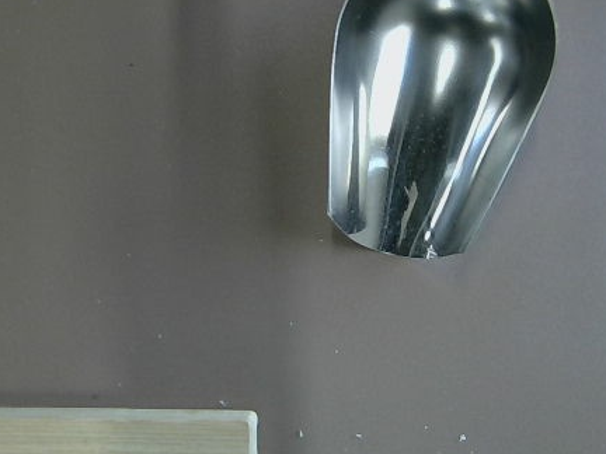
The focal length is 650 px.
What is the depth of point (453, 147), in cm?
30.1
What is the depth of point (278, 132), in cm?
32.7
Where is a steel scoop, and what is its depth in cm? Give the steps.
Position in the image: (443, 46)
Opposite edges: (335, 49), (547, 76)
Span in the image = sqrt((547 - 335)**2 + (76 - 49)**2) = 214 px
Physical span ~ 9.4 cm
Distance from the camera = focal length * physical span / span in the image = 650 * 9.4 / 214 = 28.6 cm
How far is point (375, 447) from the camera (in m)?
0.325
